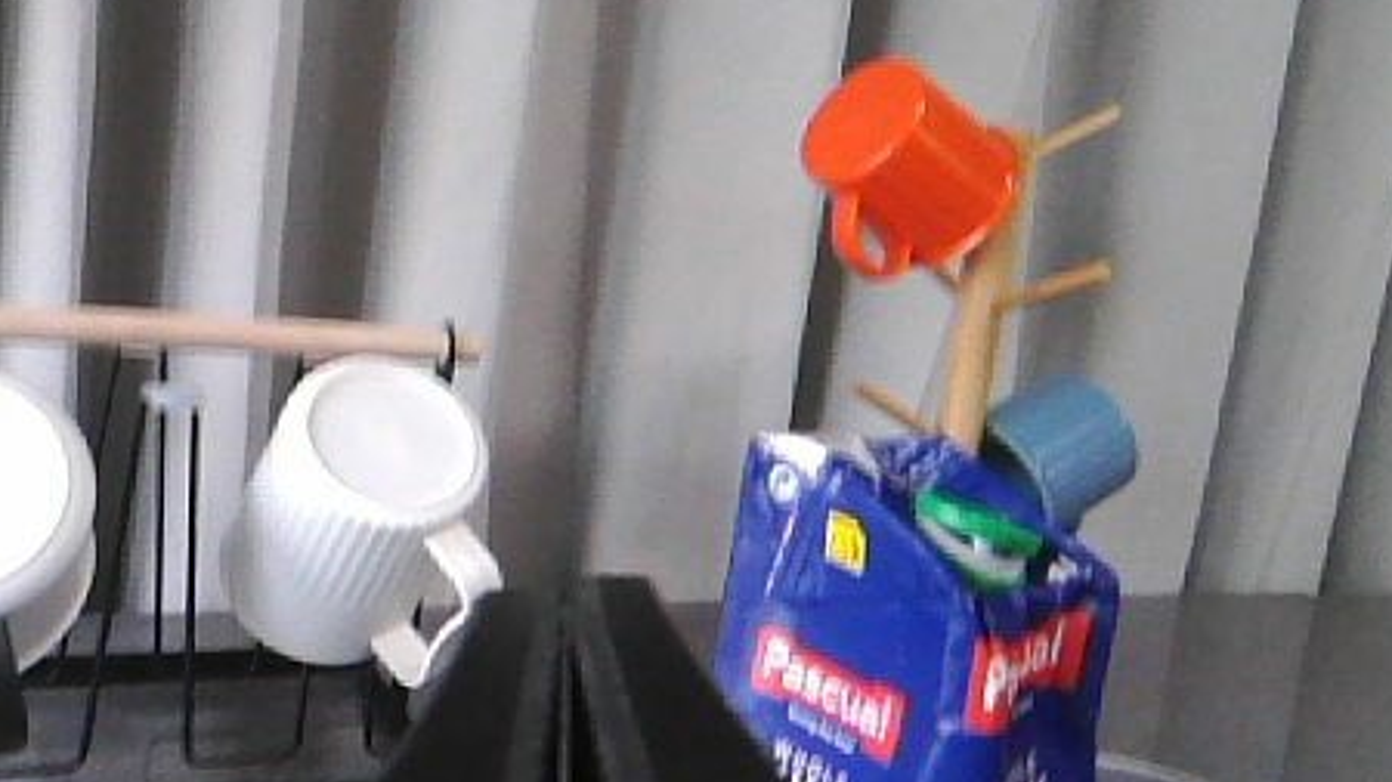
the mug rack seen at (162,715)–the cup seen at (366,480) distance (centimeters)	17
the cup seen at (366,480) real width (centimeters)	9
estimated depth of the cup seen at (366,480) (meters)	0.52
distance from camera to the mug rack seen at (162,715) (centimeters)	61
